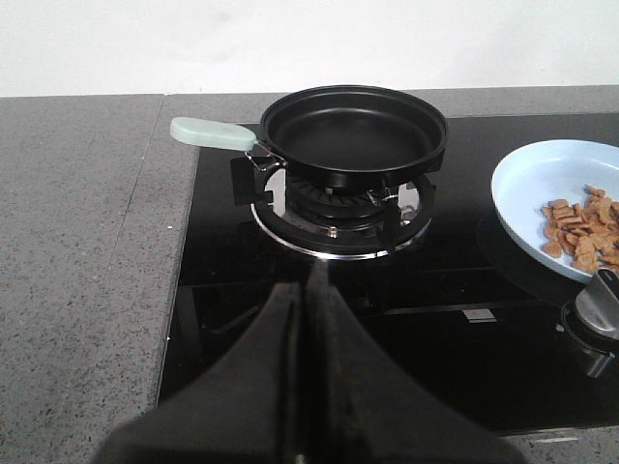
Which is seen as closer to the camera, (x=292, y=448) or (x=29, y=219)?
(x=292, y=448)

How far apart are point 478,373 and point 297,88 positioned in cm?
48.0

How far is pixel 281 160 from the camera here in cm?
38.2

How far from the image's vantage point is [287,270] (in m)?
0.393

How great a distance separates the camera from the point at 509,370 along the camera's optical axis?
1.061 feet

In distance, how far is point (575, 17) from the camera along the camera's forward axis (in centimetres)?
65.7

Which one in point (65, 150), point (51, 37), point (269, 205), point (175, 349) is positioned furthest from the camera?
point (51, 37)

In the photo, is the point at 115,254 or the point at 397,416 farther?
the point at 115,254

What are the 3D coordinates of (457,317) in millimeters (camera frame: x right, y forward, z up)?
(111, 358, -80)

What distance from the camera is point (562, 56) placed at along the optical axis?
2.269 ft

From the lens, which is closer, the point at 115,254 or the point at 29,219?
the point at 115,254

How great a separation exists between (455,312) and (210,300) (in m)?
0.188

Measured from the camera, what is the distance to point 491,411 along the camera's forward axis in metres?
0.300

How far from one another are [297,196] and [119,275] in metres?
0.162

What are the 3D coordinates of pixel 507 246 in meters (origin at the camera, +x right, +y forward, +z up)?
(0.175, 0.423, -0.031)

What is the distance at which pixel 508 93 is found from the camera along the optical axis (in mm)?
696

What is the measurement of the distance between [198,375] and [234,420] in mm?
277

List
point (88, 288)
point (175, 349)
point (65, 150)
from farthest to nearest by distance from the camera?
point (65, 150), point (88, 288), point (175, 349)

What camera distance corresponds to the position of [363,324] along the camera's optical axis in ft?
1.157

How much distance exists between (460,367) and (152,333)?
8.61 inches

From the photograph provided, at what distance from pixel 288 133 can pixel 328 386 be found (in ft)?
1.263

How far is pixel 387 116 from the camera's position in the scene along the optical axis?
18.55 inches

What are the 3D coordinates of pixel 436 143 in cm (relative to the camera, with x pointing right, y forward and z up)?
(10.9, 40.8, 5.8)
